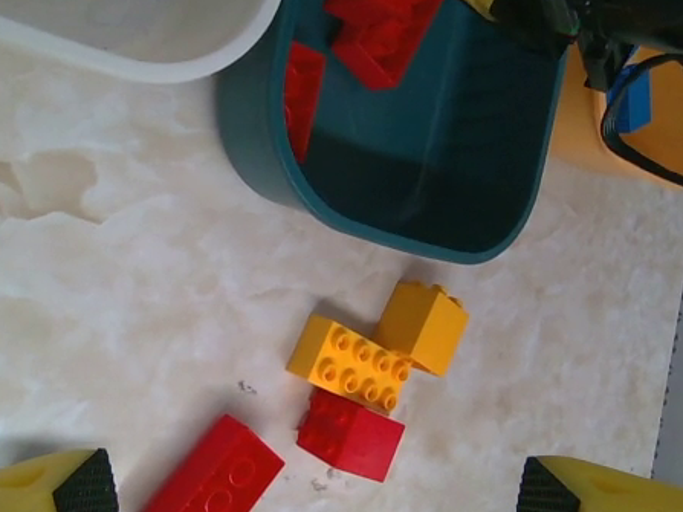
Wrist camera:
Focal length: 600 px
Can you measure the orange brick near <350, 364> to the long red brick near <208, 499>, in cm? 9.2 cm
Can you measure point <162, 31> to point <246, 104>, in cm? 4.7 cm
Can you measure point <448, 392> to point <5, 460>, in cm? 25.5 cm
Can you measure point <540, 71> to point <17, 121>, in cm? 24.5 cm
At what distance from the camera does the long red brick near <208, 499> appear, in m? 0.254 m
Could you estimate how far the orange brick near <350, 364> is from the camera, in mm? 301 mm
